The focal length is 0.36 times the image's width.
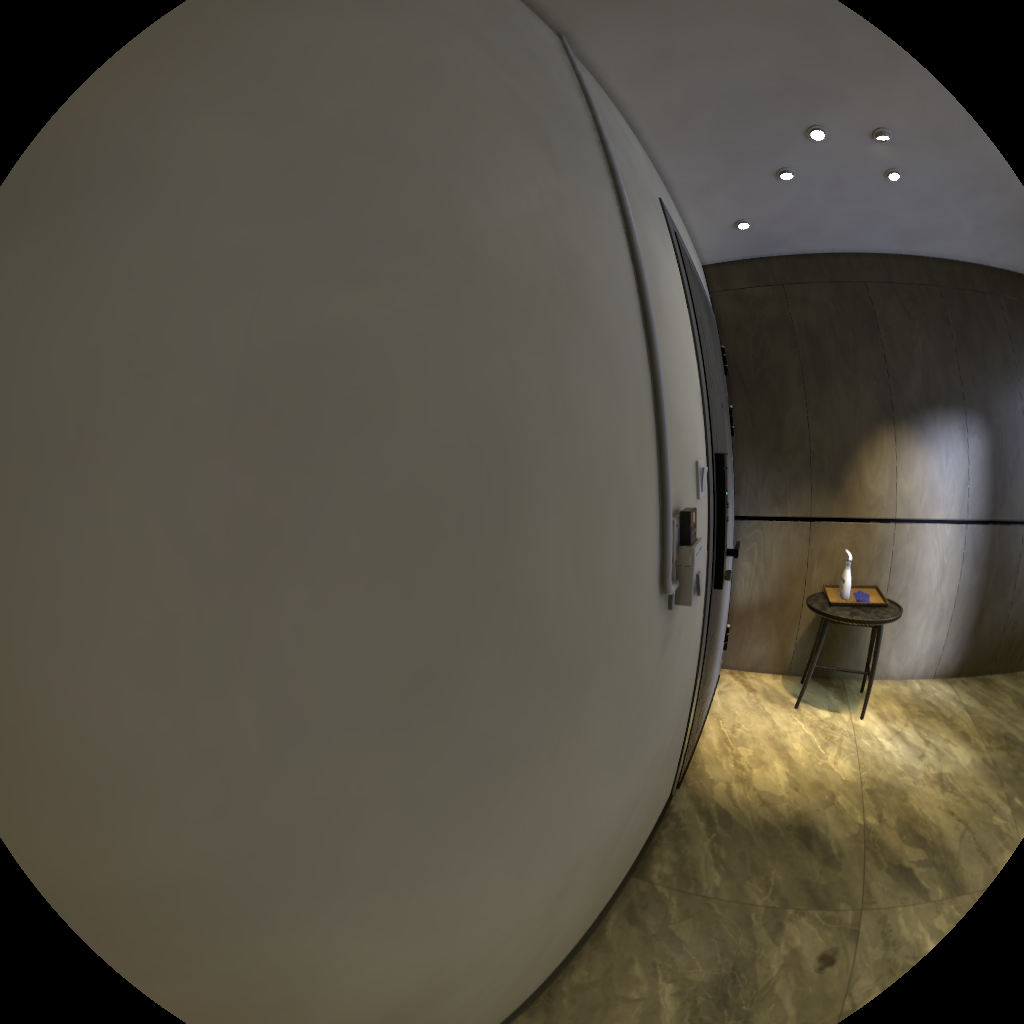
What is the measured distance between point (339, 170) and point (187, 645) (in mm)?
214

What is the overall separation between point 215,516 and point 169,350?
0.060 m

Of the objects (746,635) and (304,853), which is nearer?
(304,853)

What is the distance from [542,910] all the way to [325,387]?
0.627 m

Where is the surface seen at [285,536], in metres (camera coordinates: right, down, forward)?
(-0.082, 0.009, 0.115)

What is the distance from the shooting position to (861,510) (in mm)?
1316

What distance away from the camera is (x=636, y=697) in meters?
0.447

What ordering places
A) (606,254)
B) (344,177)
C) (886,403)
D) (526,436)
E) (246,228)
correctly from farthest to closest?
(886,403), (606,254), (526,436), (344,177), (246,228)

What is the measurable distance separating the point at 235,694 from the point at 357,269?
0.180 meters

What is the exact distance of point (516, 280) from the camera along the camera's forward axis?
8.64 inches

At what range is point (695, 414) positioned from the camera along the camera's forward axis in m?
0.761

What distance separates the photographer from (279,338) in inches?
4.20

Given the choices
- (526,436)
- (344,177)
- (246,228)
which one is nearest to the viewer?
(246,228)

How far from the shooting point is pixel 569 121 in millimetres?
316

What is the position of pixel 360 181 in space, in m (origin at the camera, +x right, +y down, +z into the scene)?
(-0.076, -0.166, 0.119)

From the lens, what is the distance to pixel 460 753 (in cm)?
18.3

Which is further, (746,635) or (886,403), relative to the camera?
(746,635)

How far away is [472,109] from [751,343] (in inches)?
80.92

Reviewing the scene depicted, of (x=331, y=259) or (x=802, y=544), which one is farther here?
(x=802, y=544)

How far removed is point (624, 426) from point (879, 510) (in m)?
2.035

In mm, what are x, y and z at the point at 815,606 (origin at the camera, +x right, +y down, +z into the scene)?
(1504, 468, 1331)

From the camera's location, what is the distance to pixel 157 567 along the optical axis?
7.6 cm

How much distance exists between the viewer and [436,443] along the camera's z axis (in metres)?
0.172
